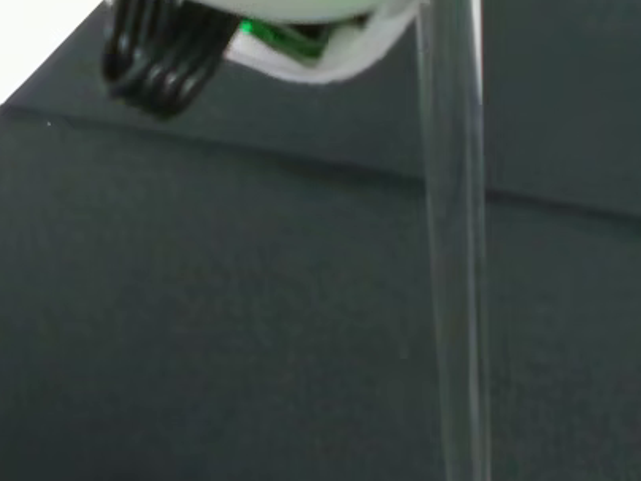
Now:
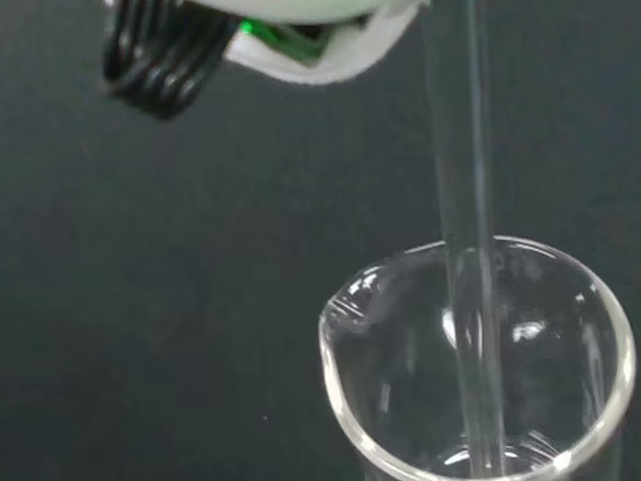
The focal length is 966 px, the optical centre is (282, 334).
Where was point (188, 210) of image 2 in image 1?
[138, 434]
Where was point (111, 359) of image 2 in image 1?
out of view
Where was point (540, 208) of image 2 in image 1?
[492, 463]
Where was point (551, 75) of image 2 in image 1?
[507, 313]
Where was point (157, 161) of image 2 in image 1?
[111, 376]
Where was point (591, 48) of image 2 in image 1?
[547, 287]
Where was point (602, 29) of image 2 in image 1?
[558, 267]
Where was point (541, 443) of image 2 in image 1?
out of view
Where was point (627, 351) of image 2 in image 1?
out of view
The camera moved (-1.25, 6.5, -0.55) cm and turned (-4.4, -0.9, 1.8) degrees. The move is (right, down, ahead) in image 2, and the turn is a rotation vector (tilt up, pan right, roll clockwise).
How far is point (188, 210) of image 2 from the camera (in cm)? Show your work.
In image 1: (138, 434)
Lens distortion: small
Corrected for the turn = (138, 434) rotated by (4.4, 0.9, -1.8) degrees = (156, 364)
Disparity in y = 364 - 210 = 154 px
Pixels from centre = 364 - 334 = 30 px
Depth = (focal length * move down - pixels from centre * move ahead) / disparity = (966 * 6.5 - 30 * (-0.55)) / 154 = (6279 - (-16.5)) / 154 = 6295.5 / 154 = 40.9 cm
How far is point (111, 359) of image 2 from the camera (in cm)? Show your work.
In image 1: out of view, so can't triangulate
Depth ≈ 37.3 cm
